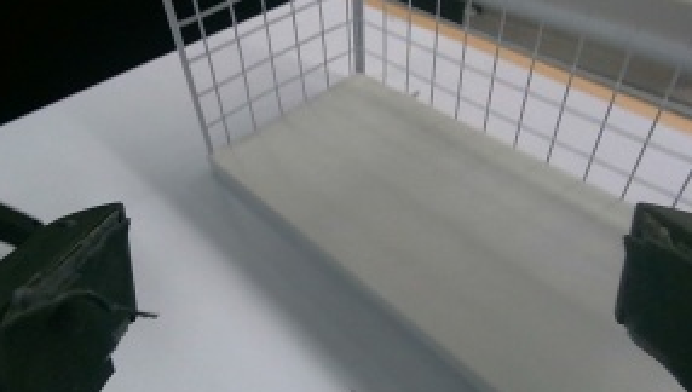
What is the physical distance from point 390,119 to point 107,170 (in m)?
0.220

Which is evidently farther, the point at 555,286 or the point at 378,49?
the point at 378,49

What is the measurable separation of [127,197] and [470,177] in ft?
0.791

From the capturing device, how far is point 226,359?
0.917 ft

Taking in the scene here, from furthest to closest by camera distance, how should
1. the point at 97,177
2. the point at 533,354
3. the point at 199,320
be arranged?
1. the point at 97,177
2. the point at 199,320
3. the point at 533,354

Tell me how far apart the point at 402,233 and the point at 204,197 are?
14.6cm

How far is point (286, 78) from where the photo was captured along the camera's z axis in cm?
46.9

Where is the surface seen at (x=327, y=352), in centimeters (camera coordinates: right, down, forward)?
(-1.0, 8.3, 27.9)

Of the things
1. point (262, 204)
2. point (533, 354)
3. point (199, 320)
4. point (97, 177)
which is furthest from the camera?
point (97, 177)

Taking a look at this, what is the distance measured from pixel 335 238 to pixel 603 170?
18.6 centimetres

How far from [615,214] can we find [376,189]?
0.143 m

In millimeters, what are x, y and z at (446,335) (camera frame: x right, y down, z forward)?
(50, 70, 265)

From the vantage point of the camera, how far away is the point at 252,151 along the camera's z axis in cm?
38.0

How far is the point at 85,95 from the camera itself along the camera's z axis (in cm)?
47.7

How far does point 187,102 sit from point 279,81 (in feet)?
0.272

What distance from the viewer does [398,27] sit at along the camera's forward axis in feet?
1.720

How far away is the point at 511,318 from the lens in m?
0.270

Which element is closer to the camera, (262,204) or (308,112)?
(262,204)

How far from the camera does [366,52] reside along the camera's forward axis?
0.447 metres

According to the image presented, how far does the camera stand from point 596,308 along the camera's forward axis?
0.888ft

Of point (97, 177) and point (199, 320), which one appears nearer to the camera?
point (199, 320)

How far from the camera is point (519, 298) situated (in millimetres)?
278

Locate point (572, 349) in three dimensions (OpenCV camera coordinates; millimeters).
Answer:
(109, 74, 256)
